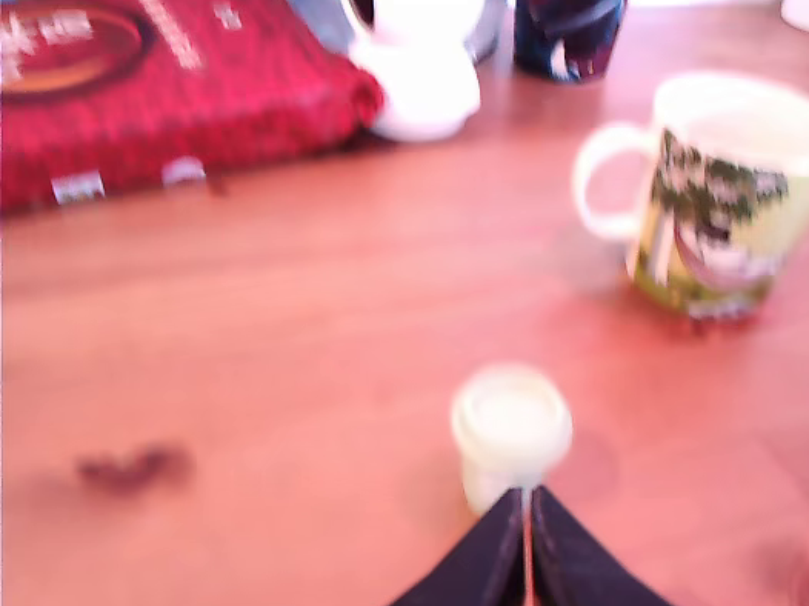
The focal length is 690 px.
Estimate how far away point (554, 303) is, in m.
0.312
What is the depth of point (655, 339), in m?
0.301
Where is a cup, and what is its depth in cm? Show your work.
Position in the image: (719, 234)
Edges: (636, 284), (759, 80)
Apparent span = sqrt((759 - 636)^2 + (284 - 80)^2) = 238 px
Physical span ≈ 10.5 cm
Depth = focal length * physical span / apparent span = 690 * 10.5 / 238 = 30.4 cm
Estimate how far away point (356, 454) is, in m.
0.241
